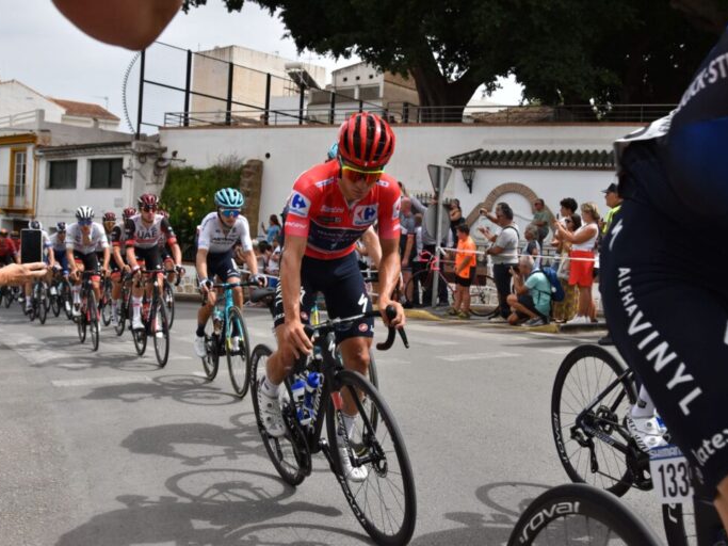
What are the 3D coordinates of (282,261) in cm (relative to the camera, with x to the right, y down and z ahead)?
(-45, -6, 442)

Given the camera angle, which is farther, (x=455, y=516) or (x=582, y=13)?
(x=582, y=13)

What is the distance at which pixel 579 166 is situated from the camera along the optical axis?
21.3 metres

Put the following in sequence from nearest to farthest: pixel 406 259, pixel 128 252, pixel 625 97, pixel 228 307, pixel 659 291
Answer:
pixel 659 291 → pixel 228 307 → pixel 128 252 → pixel 406 259 → pixel 625 97

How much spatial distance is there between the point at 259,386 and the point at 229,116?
2977 cm

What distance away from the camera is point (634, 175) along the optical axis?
2.07 metres

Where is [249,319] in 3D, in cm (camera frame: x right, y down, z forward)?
(-215, 87, 1485)

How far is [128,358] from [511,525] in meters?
6.91

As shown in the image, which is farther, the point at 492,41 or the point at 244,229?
the point at 492,41

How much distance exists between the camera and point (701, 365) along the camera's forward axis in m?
1.80

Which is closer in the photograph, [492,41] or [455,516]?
[455,516]

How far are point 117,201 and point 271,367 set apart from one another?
31.9m

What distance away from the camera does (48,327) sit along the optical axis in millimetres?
14379

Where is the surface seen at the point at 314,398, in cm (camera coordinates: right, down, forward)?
(-27, 70, 442)

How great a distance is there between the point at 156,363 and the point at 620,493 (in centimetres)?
663

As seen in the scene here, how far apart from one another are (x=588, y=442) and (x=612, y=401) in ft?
0.95

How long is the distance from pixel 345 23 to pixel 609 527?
93.2 feet

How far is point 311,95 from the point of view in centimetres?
4192

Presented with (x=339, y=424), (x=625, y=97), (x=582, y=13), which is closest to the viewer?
(x=339, y=424)

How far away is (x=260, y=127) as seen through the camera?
98.3 feet

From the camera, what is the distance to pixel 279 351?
15.4 ft

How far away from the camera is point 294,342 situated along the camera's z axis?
3965mm

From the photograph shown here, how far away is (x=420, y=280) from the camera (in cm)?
1693
